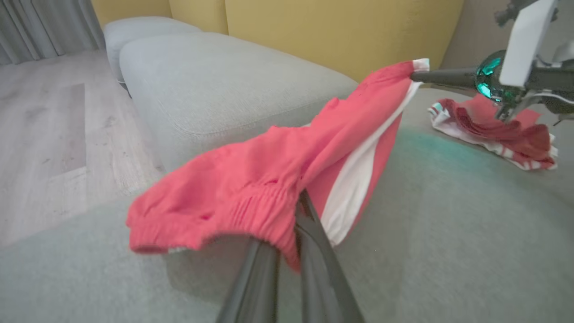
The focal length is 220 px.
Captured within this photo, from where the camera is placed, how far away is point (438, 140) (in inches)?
12.28

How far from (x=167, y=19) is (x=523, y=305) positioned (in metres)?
2.285

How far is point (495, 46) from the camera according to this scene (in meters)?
0.639

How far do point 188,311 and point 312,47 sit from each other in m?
0.887

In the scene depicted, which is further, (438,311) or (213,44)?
(213,44)

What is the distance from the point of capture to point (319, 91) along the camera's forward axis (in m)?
0.558

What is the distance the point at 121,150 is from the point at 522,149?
3.928 ft

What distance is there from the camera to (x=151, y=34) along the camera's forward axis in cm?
117.2

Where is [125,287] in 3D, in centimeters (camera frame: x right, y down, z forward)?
(-11.7, 8.5, 15.5)

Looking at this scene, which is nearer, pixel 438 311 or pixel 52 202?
pixel 438 311

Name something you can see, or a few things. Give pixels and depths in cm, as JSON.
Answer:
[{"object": "yellow backrest", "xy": [340, 31], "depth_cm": 69.8}, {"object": "crumpled red-and-white garment", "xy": [493, 129], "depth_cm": 28.4}]

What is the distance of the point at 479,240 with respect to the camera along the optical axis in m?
0.184

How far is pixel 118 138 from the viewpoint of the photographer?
98.8 centimetres

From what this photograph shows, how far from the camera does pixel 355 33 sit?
0.659m

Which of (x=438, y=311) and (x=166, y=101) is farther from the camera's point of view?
(x=166, y=101)

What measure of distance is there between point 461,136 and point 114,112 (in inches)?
59.49

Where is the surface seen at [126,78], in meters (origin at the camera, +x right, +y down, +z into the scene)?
(-0.692, -0.399, 0.924)

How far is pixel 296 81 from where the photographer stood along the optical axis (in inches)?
22.37
